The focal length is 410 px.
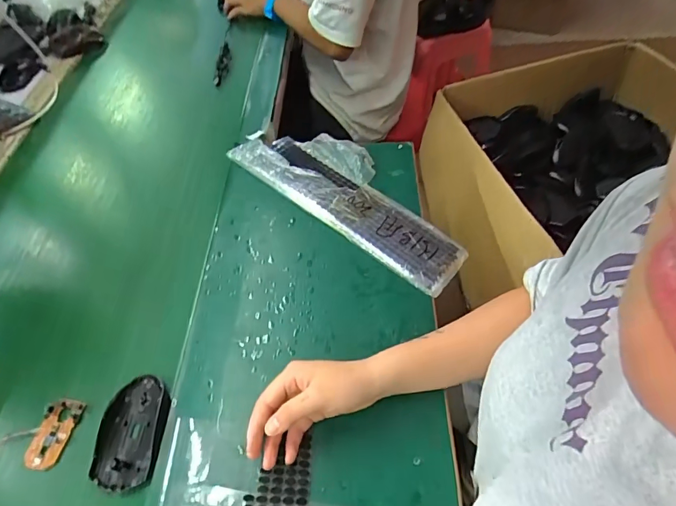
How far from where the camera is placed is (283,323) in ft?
1.658

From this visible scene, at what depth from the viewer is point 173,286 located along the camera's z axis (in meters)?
1.304

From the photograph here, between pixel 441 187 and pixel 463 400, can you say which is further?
pixel 441 187

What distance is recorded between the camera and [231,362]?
482mm

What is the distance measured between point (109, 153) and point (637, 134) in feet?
5.451

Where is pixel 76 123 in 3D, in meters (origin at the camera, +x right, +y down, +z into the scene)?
(-0.919, -0.455, 1.453)

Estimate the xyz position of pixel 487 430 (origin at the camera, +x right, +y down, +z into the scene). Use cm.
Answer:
(11.5, 13.6, 31.6)

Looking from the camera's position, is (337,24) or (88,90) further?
(88,90)

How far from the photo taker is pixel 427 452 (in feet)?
1.360

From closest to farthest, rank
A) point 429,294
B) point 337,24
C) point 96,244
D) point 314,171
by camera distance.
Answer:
1. point 429,294
2. point 314,171
3. point 337,24
4. point 96,244

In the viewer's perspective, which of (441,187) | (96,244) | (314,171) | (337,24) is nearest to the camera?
(314,171)

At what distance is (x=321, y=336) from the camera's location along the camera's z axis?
0.494 m

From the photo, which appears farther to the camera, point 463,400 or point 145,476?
point 463,400

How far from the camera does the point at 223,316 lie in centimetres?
51.9

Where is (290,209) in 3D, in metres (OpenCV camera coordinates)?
(-0.072, -0.066, 0.621)

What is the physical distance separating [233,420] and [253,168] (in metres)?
0.389

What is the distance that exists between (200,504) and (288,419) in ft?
0.385

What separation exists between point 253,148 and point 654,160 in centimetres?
79.7

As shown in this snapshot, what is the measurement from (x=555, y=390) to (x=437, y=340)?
17.6 cm

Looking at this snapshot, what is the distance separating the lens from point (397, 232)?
0.567m

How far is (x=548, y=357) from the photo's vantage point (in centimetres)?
27.2

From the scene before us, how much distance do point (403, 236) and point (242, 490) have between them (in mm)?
353

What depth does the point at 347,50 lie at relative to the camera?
2.791 feet
